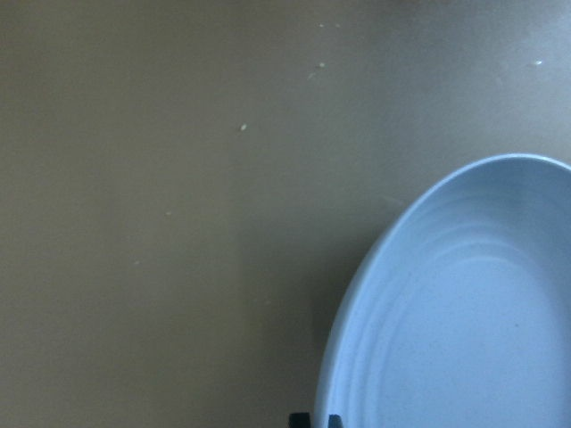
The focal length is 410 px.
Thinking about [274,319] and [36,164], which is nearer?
[36,164]

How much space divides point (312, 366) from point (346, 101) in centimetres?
13.6

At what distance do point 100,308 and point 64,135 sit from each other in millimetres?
75

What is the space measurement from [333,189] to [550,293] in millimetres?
135

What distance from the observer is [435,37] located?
23.4cm

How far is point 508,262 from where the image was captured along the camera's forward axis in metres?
0.218

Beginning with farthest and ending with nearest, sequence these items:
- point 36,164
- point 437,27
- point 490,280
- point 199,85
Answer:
point 437,27 → point 490,280 → point 199,85 → point 36,164

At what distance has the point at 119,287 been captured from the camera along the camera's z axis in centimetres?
18.1

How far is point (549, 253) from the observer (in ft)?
0.735

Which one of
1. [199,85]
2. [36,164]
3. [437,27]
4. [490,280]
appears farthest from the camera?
[437,27]

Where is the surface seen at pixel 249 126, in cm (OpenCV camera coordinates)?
(-1.8, -4.4, 20.0)

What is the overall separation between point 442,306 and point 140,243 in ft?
0.479

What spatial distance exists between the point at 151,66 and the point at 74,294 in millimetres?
106

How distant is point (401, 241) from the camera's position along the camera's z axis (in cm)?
18.7

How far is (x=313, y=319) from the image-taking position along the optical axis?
207 millimetres

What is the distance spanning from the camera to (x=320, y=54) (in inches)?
8.36

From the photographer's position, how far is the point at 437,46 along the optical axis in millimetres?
235

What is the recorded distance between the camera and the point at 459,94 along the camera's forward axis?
0.239 metres

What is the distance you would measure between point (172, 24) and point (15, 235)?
0.376ft

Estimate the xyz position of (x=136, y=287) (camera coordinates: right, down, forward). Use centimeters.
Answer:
(-6.6, 3.1, 18.3)

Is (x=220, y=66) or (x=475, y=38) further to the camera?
(x=475, y=38)

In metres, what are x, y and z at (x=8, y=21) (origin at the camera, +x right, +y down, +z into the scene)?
(-0.115, -0.081, 0.170)

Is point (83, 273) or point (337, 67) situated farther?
point (337, 67)
